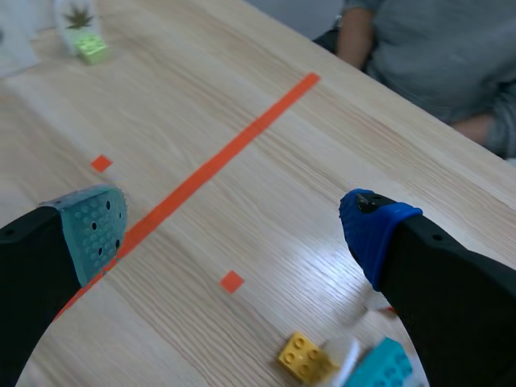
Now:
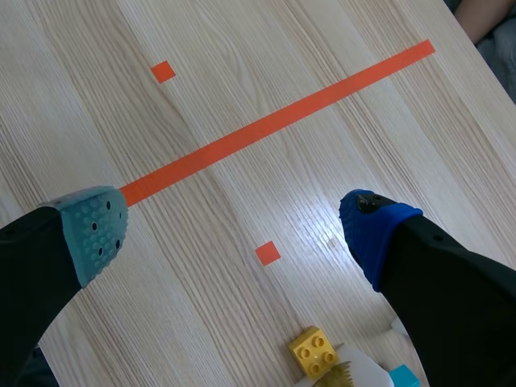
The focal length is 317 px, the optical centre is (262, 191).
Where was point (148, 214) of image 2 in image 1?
[116, 283]
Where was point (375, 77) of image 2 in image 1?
[278, 112]
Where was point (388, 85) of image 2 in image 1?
[291, 114]
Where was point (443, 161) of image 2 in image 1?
[359, 156]
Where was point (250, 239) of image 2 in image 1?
[212, 274]
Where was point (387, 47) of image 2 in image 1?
[281, 87]
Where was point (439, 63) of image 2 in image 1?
[327, 85]
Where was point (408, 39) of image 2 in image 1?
[295, 76]
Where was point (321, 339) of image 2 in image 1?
[301, 339]
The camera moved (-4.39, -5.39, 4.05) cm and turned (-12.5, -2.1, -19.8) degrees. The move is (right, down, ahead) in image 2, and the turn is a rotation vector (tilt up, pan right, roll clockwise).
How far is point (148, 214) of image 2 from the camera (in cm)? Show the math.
Same point in image 1: (116, 283)
Lens distortion: small
Without the rotation = (116, 283) rotated by (12.5, 2.1, 19.8) degrees = (123, 162)
Disparity in y = 162 - 214 = -52 px
Pixels from centre = 162 - 191 = -29 px
Depth = (focal length * move down - pixels from centre * move ahead) / disparity = (317 * (-5.39) - (-29) * 4.05) / (-52) = (-1708.63 - (-117.45)) / (-52) = -1591.18 / (-52) = 30.6 cm
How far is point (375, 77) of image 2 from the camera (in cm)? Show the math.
Same point in image 1: (278, 112)
Lens distortion: small
Without the rotation = (278, 112) rotated by (12.5, 2.1, 19.8) degrees = (332, 47)
Disparity in x = 332 - 375 = -43 px
Pixels from centre = 332 - 262 = 70 px
Depth = (focal length * move right - pixels from centre * move ahead) / disparity = (317 * (-4.39) - 70 * 4.05) / (-43) = (-1391.63 - 283.5) / (-43) = -1675.13 / (-43) = 39.0 cm
